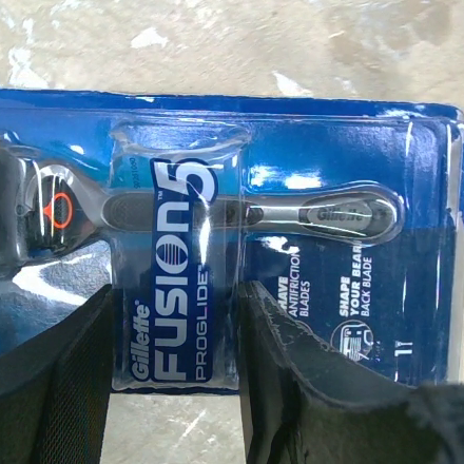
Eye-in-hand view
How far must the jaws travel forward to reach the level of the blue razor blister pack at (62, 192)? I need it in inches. 0.7in.
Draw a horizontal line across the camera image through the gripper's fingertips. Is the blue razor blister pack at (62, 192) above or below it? Above.
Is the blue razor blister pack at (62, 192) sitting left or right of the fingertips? Left.
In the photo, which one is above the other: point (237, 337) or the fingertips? The fingertips.
